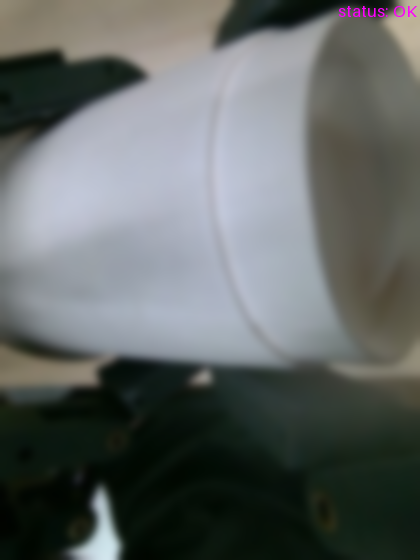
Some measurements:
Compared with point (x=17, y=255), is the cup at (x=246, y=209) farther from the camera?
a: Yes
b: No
b: No
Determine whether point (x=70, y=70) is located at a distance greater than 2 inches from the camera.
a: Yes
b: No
a: Yes
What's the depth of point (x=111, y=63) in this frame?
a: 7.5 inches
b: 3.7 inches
b: 3.7 inches
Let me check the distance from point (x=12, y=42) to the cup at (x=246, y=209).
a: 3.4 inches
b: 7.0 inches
b: 7.0 inches
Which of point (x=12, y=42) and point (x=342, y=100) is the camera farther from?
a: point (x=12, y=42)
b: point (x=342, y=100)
a: point (x=12, y=42)
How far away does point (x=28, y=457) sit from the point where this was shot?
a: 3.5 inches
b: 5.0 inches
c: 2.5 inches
a: 3.5 inches
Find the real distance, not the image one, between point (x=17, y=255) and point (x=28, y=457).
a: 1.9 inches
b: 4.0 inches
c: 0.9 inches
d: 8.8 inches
a: 1.9 inches
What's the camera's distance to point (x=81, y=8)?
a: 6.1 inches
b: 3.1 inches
a: 6.1 inches
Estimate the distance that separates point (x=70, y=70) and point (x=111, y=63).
0.4 inches.
